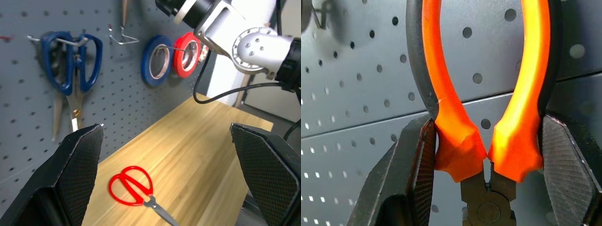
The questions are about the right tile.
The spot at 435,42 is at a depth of 3.1 inches.
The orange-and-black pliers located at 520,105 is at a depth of 3.2 inches.
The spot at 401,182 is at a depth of 2.5 inches.
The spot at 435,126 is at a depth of 3.4 inches.
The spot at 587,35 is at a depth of 4.2 inches.
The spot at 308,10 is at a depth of 7.3 inches.
